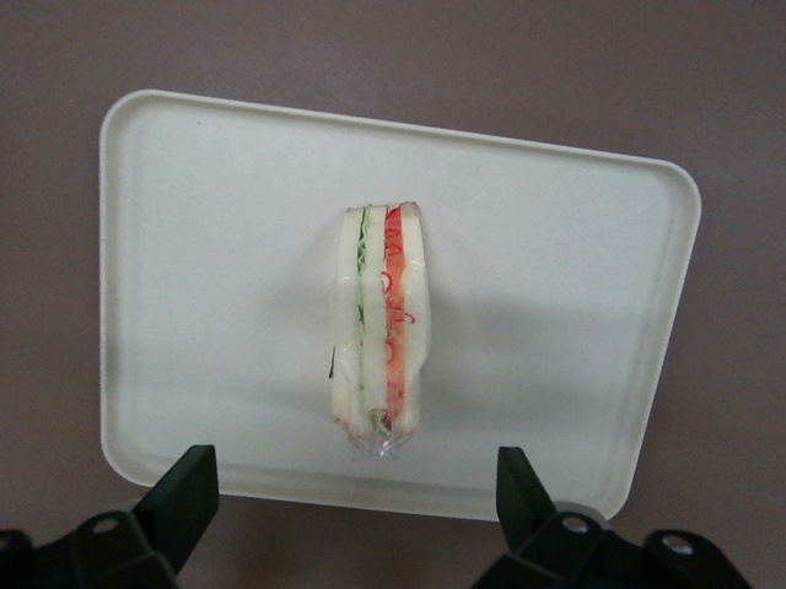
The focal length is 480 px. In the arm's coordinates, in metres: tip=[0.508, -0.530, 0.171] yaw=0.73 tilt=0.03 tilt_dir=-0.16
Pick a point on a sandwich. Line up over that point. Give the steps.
Sandwich: pixel (378, 333)
Where the gripper would land: (368, 380)
Gap right in the picture ≈ 0.006 m
Gap up in the picture ≈ 0.022 m
Picture right, in the arm's axes = (cos(yaw), sin(yaw)) = (cos(0.73), sin(0.73)) = (0.745, 0.667)
Picture up, in the arm's axes = (-sin(yaw), cos(yaw)) = (-0.667, 0.745)
Move = gap right · picture right + gap up · picture up = 0.006 · (0.745, 0.667) + 0.022 · (-0.667, 0.745) = (-0.010, 0.020) m
Goal = tip + move = (0.508, -0.530) + (-0.010, 0.020) = (0.498, -0.510) m
Distance to move = √((-0.010)² + 0.020²) = 0.022 m
Lined up already (within 0.02 m)? 0.022 ≥ 0.02, so no
